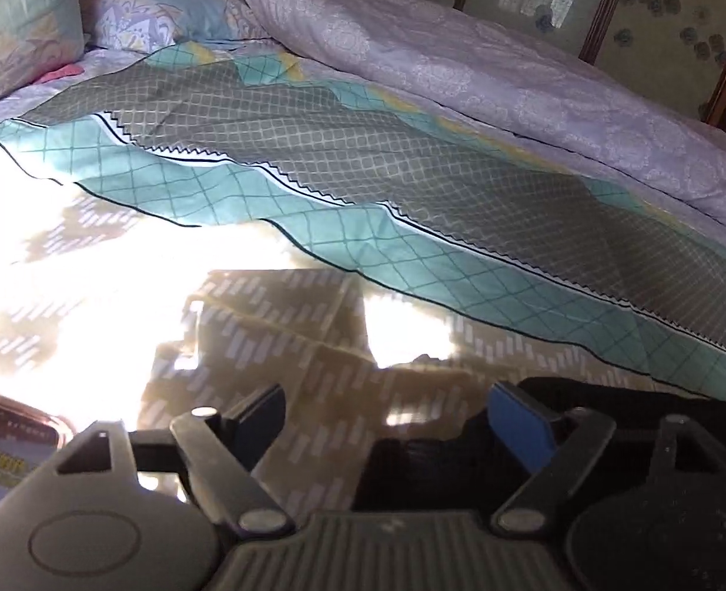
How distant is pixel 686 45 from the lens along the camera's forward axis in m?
1.295

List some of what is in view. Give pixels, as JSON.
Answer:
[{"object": "black fabric pants", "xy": [646, 431]}]

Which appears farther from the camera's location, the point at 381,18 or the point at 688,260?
the point at 381,18

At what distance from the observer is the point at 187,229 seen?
0.826ft

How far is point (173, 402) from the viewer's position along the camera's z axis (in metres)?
0.167

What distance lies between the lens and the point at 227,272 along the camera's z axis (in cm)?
23.4

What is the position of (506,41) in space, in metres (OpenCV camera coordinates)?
(0.334, -0.608, 0.880)

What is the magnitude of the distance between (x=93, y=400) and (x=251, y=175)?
209mm

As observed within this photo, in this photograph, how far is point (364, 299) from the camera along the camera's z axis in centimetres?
24.8

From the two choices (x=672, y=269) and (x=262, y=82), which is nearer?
(x=672, y=269)

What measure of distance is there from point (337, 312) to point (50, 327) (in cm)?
15.1

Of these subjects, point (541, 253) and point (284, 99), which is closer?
point (541, 253)

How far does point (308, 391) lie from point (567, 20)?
1.971m

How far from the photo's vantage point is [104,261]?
0.704 feet

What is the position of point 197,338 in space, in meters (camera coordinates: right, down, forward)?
(-0.078, 0.020, 0.196)

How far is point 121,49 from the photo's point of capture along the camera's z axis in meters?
0.523

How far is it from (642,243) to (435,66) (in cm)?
46.6

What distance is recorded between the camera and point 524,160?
0.525 meters
